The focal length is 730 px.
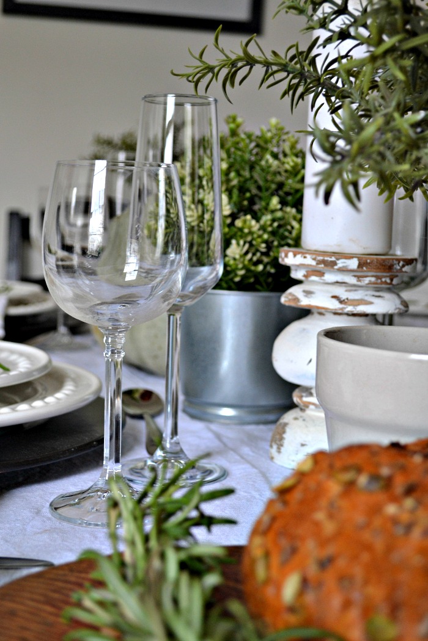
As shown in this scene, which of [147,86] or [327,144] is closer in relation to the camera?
[327,144]

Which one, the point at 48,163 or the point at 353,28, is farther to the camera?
the point at 48,163

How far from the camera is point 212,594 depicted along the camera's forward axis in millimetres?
292

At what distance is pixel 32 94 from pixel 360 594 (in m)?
2.60

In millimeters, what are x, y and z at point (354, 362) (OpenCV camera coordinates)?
(73, 22, 378)

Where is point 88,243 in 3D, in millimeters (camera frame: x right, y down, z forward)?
(-80, -49, 464)

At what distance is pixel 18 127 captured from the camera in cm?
258

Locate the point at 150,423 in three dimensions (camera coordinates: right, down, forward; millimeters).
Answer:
(-58, 93, 653)

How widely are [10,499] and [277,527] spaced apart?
30 centimetres

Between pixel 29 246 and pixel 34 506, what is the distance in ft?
6.79

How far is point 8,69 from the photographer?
2520mm

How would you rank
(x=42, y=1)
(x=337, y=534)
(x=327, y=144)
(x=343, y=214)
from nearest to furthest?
(x=337, y=534), (x=327, y=144), (x=343, y=214), (x=42, y=1)

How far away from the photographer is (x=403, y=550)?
220 mm

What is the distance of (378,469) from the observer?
0.25 meters

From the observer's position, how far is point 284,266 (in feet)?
2.43

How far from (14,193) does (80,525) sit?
234 centimetres

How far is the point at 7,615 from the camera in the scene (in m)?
0.29

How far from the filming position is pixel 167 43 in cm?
265

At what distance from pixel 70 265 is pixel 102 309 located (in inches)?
1.4

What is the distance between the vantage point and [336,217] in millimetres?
620

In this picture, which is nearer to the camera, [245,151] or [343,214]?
[343,214]

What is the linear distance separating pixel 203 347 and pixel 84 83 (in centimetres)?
212

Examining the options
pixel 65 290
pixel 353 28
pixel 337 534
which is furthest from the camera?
pixel 65 290
